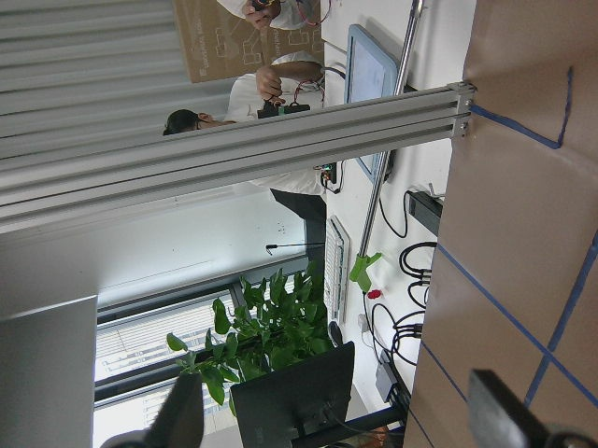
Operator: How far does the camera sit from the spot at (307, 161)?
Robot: 511 millimeters
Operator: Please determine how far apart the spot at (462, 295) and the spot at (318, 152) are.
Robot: 346 millimeters
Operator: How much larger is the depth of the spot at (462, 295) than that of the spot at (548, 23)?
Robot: 255 millimeters
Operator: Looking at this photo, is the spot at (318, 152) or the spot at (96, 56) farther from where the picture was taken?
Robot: the spot at (96, 56)
